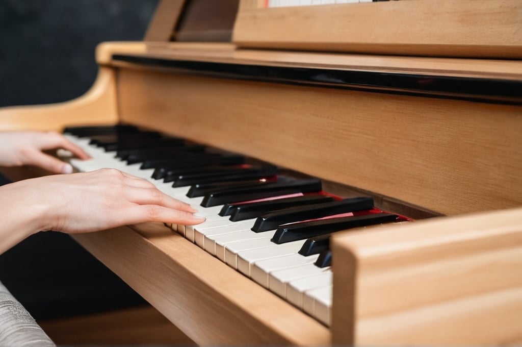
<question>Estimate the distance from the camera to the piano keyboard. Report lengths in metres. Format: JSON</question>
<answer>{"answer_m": 0.969}</answer>
